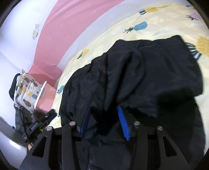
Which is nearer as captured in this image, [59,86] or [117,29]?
[117,29]

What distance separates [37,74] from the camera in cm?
106.8

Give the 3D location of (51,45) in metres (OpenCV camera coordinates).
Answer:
(-0.656, -0.523, 0.744)

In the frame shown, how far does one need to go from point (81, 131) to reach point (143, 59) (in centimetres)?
15.5

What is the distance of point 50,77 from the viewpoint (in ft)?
4.18

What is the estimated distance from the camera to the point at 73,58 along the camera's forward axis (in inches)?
34.43

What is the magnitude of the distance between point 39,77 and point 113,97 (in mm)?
1511

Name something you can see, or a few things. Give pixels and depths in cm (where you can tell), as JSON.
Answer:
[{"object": "pineapple-print cloth", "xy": [28, 94]}, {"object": "rumpled black garment", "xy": [150, 73], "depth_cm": 12.2}, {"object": "yellow bedspread", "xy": [163, 26]}]

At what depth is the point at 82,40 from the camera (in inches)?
27.84

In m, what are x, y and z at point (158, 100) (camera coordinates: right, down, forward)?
(0.088, 0.021, 0.106)

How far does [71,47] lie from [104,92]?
877mm

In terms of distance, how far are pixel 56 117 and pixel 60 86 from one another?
0.36 meters

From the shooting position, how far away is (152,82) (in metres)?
0.12

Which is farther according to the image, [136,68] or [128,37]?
[128,37]

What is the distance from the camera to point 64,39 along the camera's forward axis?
693 millimetres

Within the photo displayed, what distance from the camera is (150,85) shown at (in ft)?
0.38

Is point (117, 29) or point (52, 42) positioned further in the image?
point (52, 42)

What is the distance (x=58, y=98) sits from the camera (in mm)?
653
